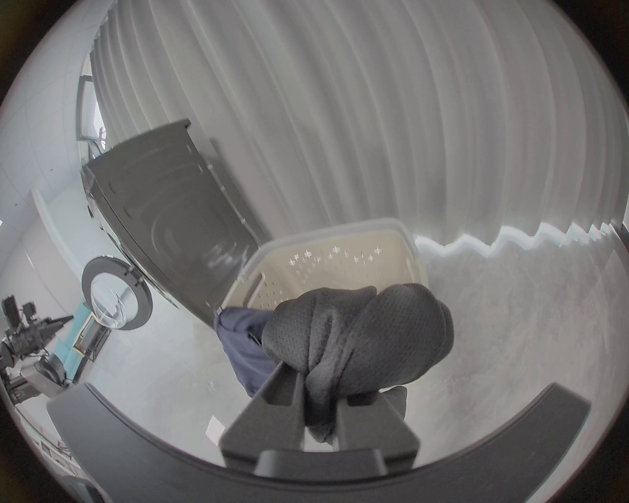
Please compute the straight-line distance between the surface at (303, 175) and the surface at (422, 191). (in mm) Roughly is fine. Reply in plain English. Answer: Straight-line distance, the surface at (303, 175) to the surface at (422, 191): 462 mm.
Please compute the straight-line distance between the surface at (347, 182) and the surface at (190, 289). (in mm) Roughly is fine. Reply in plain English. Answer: Straight-line distance, the surface at (347, 182) to the surface at (190, 289): 639 mm.
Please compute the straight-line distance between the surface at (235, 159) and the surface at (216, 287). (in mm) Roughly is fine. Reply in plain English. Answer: Straight-line distance, the surface at (235, 159) to the surface at (216, 287): 542 mm.
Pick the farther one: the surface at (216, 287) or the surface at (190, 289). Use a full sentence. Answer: Seen from the camera, of the surface at (216, 287) and the surface at (190, 289) the further one is the surface at (216, 287).
